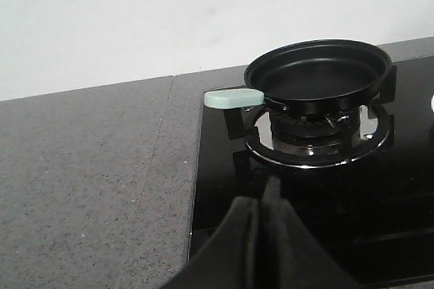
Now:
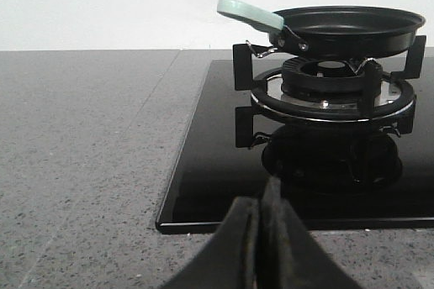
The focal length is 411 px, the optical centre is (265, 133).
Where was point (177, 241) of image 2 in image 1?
out of view
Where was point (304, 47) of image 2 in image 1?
[285, 108]
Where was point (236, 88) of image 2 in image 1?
[230, 138]
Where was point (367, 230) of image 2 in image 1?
out of view
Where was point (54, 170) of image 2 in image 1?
[90, 257]
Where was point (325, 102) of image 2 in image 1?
[310, 147]
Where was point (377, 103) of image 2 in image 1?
[356, 142]
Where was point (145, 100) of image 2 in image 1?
[151, 154]
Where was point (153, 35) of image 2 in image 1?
[145, 66]
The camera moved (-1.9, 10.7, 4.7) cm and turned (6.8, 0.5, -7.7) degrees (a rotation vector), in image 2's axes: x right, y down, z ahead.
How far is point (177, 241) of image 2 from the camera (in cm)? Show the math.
In image 1: out of view, so can't triangulate
Depth ≈ 24.2 cm
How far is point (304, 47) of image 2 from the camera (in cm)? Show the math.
In image 1: (285, 108)
Lens distortion: small
Without the rotation = (285, 108) rotated by (-6.8, -0.5, 7.7) degrees = (281, 159)
Parallax in y = 159 − 47 = 112 px
Pixels from centre = 159 − 133 = 26 px
Depth = (focal length × move down − pixels from centre × move ahead) / parallax = (411 × 10.7 − 26 × 4.7) / 112 = (4397.7 − 122.2) / 112 = 4275.5 / 112 = 38.2 cm
